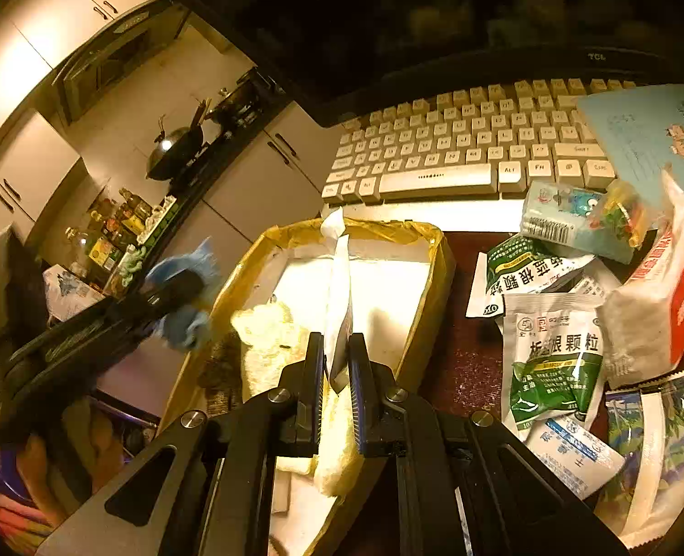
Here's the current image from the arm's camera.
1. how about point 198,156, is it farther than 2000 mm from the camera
no
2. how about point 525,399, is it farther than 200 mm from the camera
no
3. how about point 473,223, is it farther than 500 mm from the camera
no
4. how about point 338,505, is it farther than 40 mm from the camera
yes
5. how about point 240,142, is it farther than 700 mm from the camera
yes
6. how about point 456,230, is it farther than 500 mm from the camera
no
